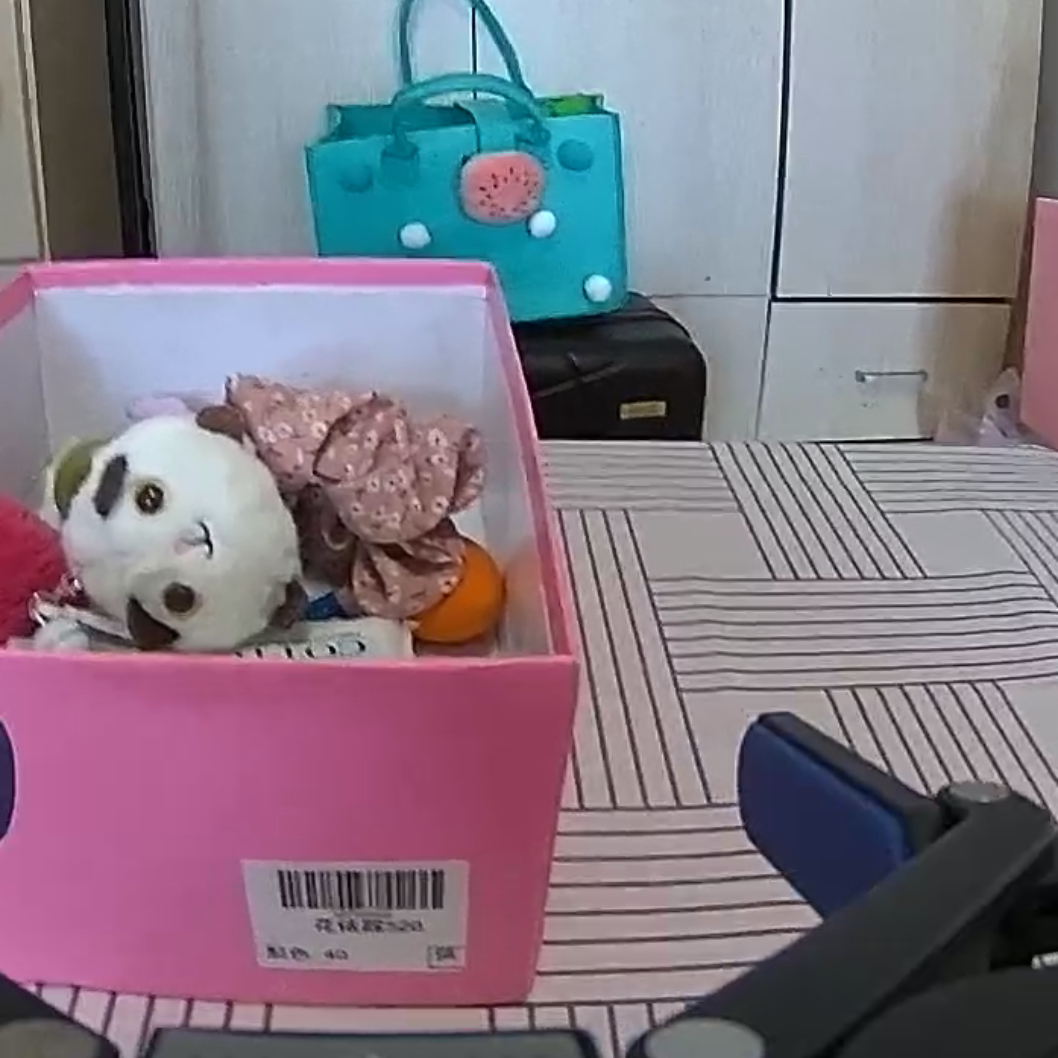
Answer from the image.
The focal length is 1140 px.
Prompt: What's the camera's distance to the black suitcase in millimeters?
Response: 1075 mm

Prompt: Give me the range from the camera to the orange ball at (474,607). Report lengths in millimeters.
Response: 384 mm

